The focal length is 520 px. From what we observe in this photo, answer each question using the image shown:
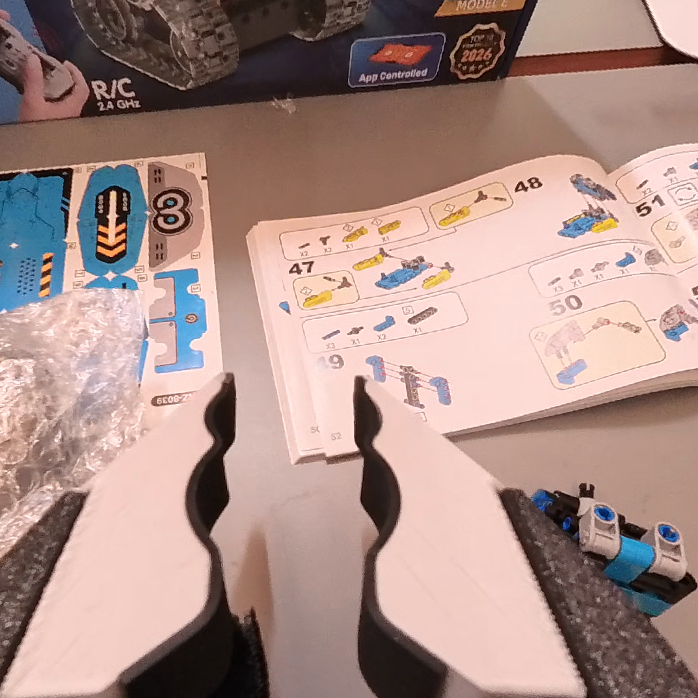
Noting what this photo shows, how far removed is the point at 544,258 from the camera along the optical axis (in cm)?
24.7

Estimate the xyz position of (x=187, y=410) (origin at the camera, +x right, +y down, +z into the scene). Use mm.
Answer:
(-36, 15, 113)

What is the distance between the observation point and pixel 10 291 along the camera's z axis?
0.238 metres

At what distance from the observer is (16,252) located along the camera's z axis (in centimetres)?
25.3

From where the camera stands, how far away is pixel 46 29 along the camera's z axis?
274 millimetres

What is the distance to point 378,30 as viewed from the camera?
0.314 metres

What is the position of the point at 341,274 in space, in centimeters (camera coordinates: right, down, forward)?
(-0.6, -3.2, 25.3)

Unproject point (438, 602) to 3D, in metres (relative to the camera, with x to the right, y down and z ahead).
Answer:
(0.012, 0.036, 0.070)

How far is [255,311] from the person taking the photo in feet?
0.789

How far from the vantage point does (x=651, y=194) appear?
28.7cm

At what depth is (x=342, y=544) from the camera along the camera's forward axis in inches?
7.11

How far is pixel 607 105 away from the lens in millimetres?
348
